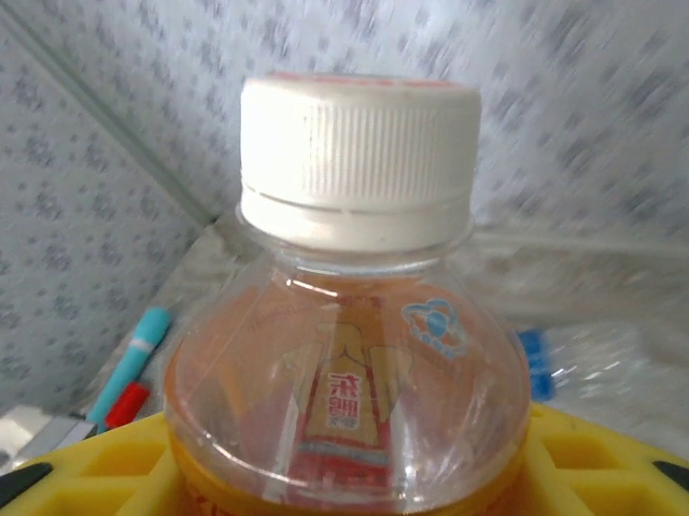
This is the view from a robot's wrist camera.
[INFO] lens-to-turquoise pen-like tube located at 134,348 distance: 65.8 cm
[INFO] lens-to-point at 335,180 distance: 6.5 cm
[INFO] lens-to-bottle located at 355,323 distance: 7.1 cm
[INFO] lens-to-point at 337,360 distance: 6.7 cm
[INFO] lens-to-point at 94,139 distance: 73.0 cm
